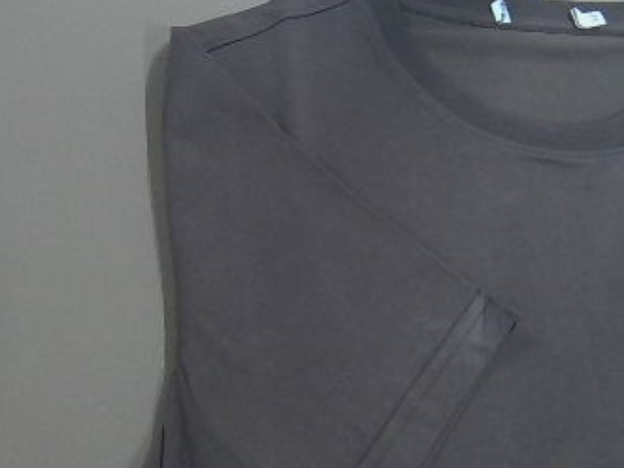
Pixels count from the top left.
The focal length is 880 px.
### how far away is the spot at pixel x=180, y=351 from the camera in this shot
Roughly 37.8 cm from the viewpoint.

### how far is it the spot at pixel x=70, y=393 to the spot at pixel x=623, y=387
Close to 25.8 cm.

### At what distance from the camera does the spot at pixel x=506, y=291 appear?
43.2 cm.

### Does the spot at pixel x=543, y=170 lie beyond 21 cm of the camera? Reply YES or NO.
YES

